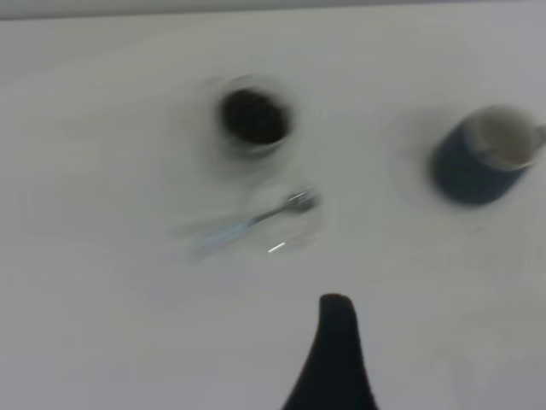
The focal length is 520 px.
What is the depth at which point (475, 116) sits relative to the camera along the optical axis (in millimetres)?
543

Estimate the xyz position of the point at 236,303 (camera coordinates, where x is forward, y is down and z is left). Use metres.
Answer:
(0.509, 0.090, 0.041)

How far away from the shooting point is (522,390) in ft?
1.711

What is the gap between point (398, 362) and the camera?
511 mm

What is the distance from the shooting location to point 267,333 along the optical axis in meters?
0.501

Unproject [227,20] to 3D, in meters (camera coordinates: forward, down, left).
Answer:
(0.659, -0.239, 0.065)

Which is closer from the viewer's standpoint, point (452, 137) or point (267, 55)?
point (452, 137)

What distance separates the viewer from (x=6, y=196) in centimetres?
51.7

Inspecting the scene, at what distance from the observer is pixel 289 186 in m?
0.573

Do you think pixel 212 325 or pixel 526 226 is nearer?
pixel 212 325

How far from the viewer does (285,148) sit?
1.941 ft

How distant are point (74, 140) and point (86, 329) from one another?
0.203 m

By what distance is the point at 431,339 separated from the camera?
52.7 cm

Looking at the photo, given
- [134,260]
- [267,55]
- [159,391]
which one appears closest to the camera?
[159,391]

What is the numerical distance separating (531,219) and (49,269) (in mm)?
519

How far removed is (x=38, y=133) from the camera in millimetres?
553

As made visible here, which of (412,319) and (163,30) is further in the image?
(163,30)

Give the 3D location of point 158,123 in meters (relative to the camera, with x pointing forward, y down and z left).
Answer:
(0.581, -0.097, 0.134)

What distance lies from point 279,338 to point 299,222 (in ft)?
0.412

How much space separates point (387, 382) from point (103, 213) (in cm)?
32.3

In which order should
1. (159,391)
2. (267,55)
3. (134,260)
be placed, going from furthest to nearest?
(267,55)
(134,260)
(159,391)

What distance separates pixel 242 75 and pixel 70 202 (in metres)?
0.248

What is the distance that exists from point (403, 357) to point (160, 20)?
477 millimetres
